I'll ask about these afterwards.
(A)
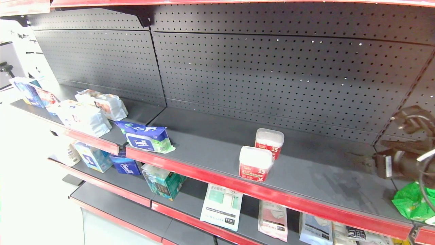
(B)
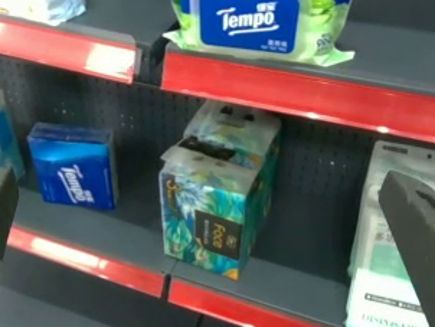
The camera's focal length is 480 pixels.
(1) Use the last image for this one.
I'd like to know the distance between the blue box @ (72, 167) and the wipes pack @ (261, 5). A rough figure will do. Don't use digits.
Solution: Forty-seven centimetres
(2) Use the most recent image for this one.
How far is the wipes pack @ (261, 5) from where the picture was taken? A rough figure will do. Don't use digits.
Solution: Forty-four centimetres
